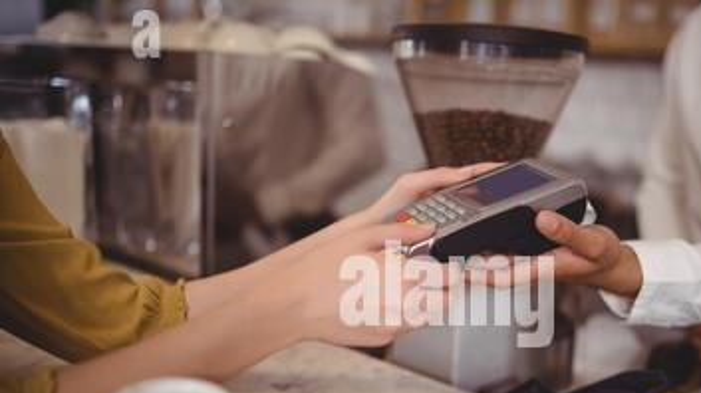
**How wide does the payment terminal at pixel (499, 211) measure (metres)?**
0.068 metres

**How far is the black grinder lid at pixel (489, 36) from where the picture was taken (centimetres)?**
99.2 centimetres

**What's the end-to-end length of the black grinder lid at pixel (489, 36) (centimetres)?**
19.6 centimetres

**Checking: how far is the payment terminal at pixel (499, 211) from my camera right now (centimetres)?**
82.0 centimetres

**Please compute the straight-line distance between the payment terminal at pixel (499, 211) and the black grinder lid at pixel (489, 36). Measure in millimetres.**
256 millimetres

